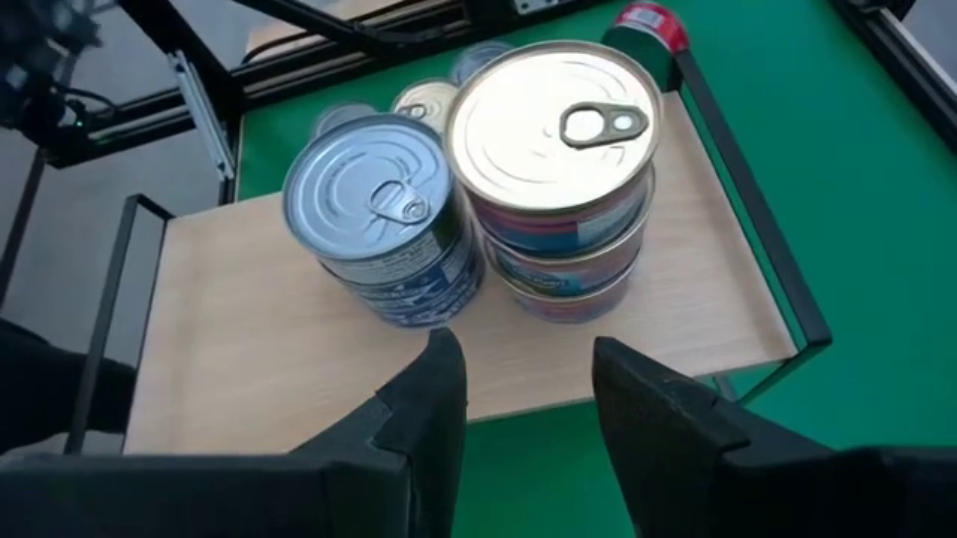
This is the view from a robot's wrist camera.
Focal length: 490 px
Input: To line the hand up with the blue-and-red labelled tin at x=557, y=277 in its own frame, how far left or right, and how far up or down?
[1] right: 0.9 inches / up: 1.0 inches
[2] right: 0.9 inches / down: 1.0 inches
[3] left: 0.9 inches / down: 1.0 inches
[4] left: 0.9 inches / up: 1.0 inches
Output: 2
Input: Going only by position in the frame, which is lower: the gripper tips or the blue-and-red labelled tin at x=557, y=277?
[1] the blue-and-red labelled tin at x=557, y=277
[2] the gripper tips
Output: 2
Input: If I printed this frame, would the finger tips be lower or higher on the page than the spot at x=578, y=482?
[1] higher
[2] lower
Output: 1
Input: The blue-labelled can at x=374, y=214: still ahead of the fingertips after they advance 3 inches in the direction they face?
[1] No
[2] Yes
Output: 2
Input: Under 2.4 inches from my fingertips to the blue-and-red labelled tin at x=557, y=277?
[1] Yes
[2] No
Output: 2
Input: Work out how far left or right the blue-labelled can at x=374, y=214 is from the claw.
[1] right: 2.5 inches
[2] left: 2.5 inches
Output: 2
